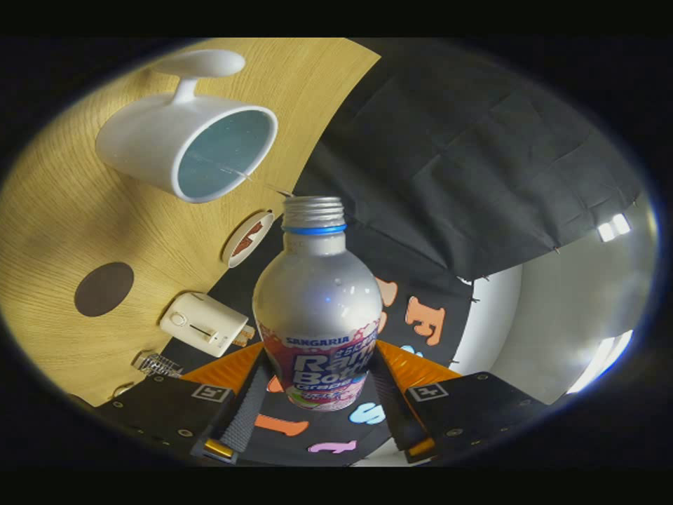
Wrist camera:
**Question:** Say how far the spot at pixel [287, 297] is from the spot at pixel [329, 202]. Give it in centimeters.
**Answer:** 4.8 centimeters

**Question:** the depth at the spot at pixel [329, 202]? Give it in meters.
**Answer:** 0.093 meters

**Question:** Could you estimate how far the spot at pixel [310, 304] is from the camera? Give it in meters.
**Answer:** 0.088 meters

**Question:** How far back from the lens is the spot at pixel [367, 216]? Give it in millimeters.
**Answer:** 906 millimeters

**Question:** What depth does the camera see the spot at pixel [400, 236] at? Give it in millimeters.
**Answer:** 939 millimeters

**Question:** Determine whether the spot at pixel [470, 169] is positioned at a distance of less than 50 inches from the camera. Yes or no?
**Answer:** yes

